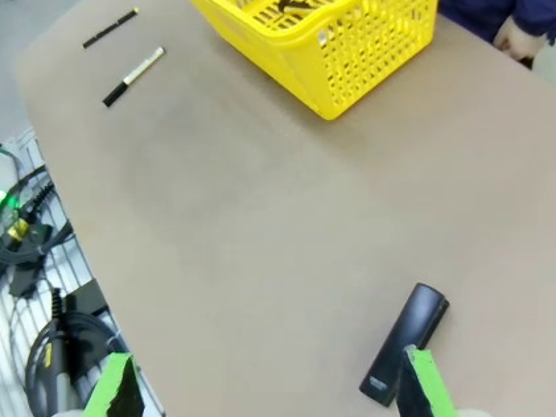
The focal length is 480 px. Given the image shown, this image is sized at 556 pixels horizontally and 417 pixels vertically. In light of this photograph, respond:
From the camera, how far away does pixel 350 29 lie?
0.46m

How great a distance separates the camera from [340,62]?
1.625ft

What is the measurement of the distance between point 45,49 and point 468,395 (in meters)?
1.00

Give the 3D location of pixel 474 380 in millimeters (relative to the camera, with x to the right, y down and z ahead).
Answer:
(187, 162, 409)

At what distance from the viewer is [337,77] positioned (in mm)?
512

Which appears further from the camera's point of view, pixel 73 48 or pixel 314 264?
pixel 73 48

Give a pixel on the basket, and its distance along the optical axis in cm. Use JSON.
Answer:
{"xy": [369, 56], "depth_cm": 51.9}

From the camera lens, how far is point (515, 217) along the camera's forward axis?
18.32 inches

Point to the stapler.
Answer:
(404, 345)

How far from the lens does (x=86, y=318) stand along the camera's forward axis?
727 millimetres

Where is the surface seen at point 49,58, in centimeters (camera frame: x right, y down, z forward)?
(-47.6, -31.6, 89.4)

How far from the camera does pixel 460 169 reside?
0.51m

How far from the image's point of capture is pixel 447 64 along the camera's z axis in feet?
1.89

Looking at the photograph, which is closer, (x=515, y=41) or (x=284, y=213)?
(x=284, y=213)

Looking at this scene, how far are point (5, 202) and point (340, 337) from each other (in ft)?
2.57

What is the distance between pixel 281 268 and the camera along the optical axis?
52.2 centimetres

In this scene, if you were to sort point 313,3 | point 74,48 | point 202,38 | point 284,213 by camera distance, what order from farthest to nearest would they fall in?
point 74,48, point 202,38, point 313,3, point 284,213

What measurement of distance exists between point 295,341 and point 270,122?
288 millimetres
